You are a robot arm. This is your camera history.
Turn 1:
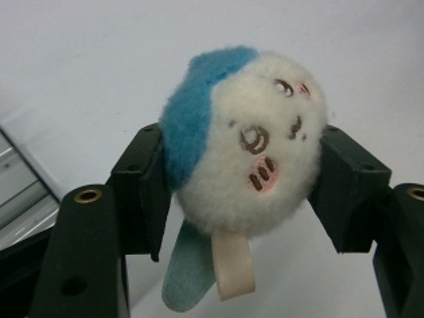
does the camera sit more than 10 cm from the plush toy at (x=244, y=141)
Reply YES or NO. NO
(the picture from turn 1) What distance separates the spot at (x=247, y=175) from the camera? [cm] The camera is 7.2 cm from the spot at (x=247, y=175).
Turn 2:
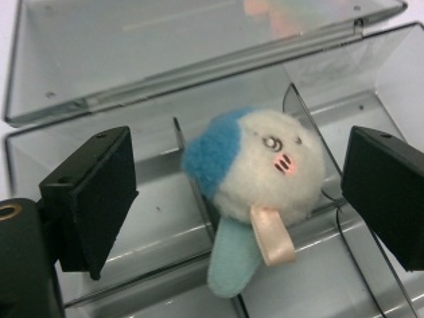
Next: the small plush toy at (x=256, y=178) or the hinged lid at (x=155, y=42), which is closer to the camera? The small plush toy is nearer the lens.
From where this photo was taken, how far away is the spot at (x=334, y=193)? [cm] Looks like 14.2 cm.
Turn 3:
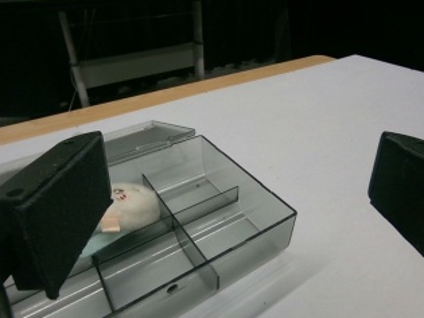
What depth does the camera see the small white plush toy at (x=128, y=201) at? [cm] The camera is 20.6 cm from the small white plush toy at (x=128, y=201).
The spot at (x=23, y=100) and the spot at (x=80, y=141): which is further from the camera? The spot at (x=23, y=100), I'd say.
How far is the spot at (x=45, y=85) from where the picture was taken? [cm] 176.5 cm, roughly.
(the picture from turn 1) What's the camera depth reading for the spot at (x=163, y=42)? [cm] The depth is 26.4 cm.
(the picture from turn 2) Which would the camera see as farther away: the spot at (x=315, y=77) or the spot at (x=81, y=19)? The spot at (x=81, y=19) is the more distant one.
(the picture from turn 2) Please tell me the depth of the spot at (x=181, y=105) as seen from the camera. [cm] 12.9 cm.
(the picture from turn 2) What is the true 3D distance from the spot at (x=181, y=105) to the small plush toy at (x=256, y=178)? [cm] I get 4.9 cm.
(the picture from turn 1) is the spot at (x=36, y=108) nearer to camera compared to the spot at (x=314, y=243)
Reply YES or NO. NO
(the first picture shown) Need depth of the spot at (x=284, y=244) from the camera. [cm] The spot at (x=284, y=244) sits about 17.0 cm away.
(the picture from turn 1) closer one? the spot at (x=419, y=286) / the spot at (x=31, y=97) The spot at (x=419, y=286) is closest.
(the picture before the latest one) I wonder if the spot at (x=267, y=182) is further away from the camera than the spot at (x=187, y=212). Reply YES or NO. NO
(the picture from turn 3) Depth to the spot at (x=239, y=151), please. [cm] 33.5 cm or so.
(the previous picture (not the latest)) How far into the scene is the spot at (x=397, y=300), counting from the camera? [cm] The spot at (x=397, y=300) sits about 12.9 cm away.
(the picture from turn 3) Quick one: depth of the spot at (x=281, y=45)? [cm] Roughly 156.6 cm from the viewpoint.
